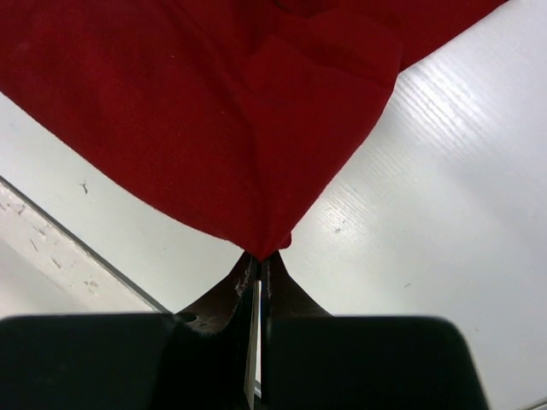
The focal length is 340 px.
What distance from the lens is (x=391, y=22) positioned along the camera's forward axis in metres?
0.240

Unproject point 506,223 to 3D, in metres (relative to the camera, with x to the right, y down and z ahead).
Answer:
(0.203, 0.014, 0.293)

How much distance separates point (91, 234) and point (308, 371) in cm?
44.9

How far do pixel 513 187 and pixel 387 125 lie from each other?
0.117m

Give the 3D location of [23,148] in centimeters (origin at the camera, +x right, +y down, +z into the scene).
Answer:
(-29.3, -6.9, 38.9)

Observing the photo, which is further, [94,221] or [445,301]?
[94,221]

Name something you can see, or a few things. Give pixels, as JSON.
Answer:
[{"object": "cloth", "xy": [214, 112]}]

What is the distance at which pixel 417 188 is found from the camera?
30.0 centimetres

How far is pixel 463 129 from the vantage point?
0.894 feet

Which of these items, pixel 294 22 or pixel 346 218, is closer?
pixel 294 22

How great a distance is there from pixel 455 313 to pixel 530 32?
25.4 cm

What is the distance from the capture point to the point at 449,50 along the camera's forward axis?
0.834 ft

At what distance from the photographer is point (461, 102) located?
0.872 feet

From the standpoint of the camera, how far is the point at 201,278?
400 millimetres

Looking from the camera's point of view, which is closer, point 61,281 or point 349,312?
point 349,312

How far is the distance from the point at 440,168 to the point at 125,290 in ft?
1.289

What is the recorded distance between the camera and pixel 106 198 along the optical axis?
15.26 inches

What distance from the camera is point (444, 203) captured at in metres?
0.299
